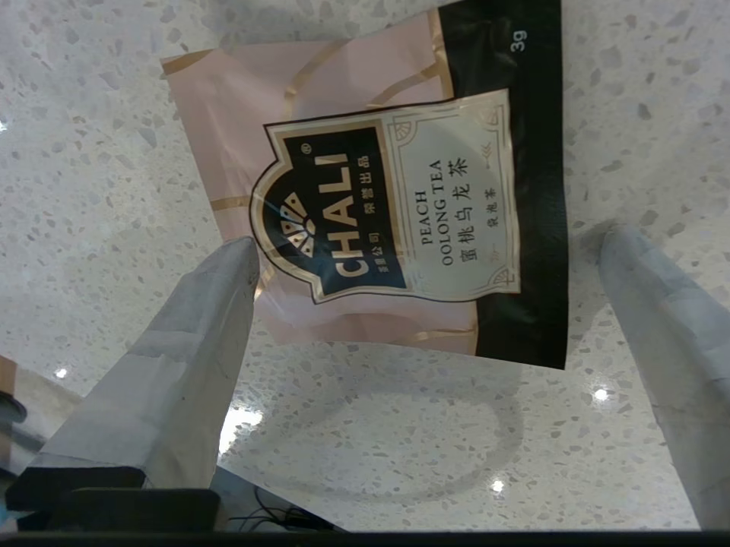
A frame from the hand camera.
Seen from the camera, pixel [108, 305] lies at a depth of 16.0 centimetres.
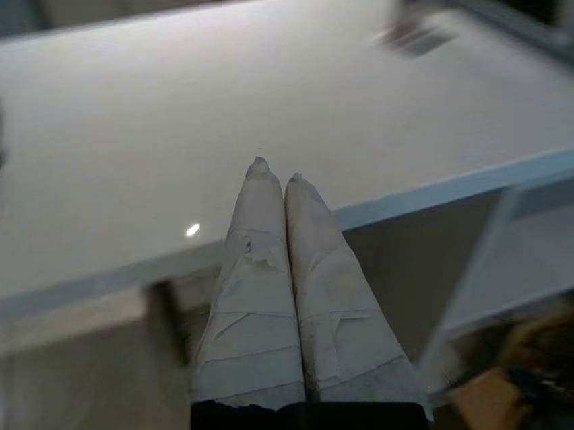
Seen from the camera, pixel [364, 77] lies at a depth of 62.0 centimetres.
